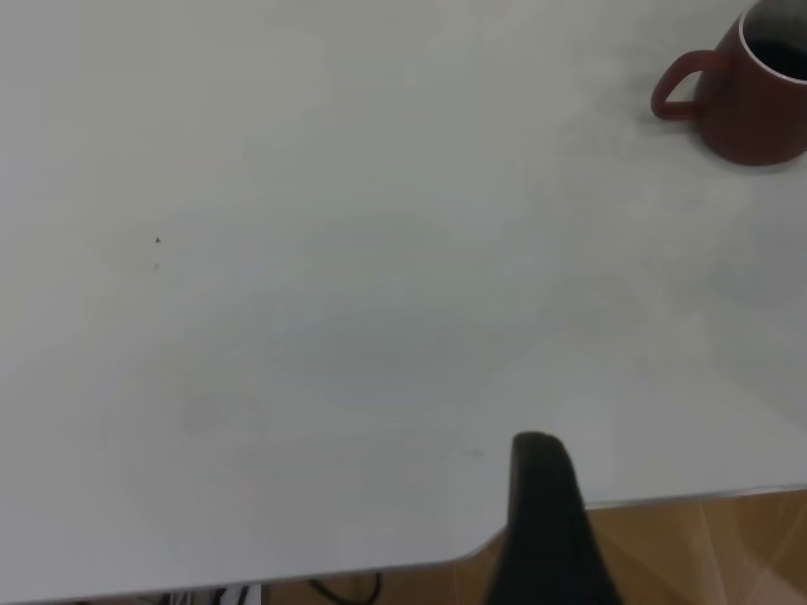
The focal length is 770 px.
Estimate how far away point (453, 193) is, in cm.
54.1
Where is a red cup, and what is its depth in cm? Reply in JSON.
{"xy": [752, 87], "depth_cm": 48.8}
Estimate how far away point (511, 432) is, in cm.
46.5
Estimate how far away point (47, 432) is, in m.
0.470
